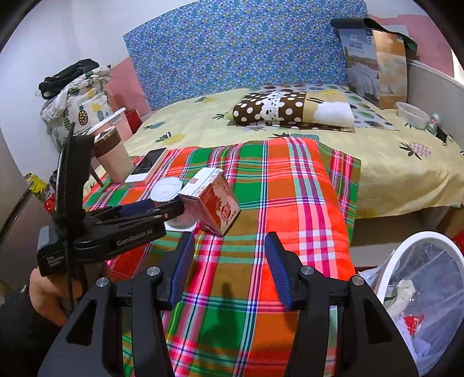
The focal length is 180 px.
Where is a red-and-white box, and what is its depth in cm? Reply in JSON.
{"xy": [208, 197], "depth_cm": 19.9}
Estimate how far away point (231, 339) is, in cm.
13.1
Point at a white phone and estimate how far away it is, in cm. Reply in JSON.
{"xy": [141, 176], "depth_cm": 37.9}
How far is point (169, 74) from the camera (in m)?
1.13
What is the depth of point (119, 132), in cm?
102.0
